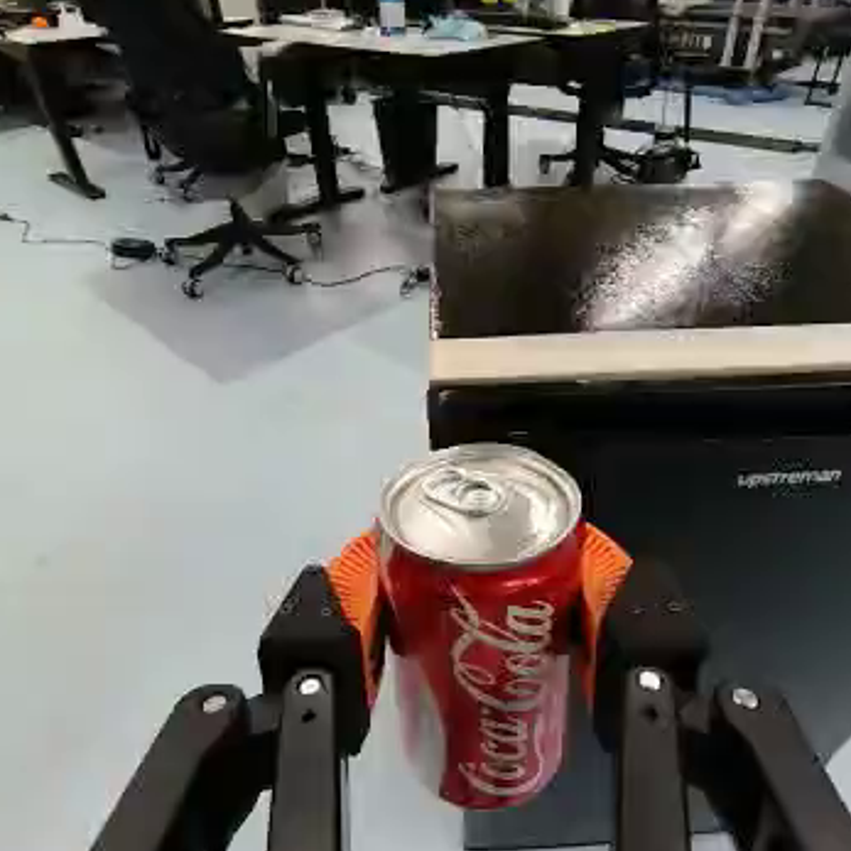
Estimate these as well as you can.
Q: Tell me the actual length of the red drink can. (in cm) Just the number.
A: 11.3
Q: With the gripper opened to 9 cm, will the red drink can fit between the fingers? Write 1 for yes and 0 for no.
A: 1
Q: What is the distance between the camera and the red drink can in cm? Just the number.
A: 15.7
